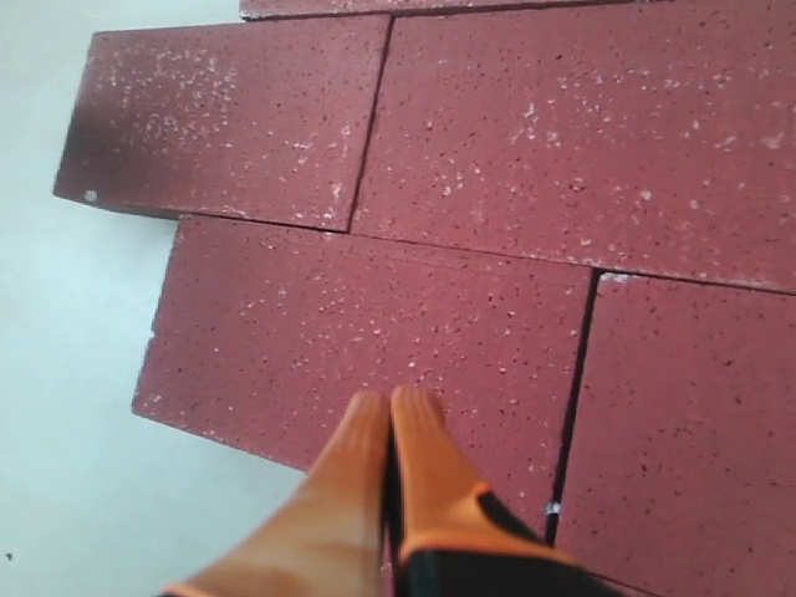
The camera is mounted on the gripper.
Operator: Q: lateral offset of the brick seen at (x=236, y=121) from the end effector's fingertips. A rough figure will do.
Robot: Best guess: 9 cm to the left.
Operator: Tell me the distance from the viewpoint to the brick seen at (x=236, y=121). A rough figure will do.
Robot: I'd say 37 cm.
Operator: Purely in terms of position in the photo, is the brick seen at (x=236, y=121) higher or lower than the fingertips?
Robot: In the photo, the brick seen at (x=236, y=121) appears higher than the fingertips.
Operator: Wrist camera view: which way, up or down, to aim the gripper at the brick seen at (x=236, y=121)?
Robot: The answer is up.
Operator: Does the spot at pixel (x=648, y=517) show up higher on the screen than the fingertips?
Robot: No.
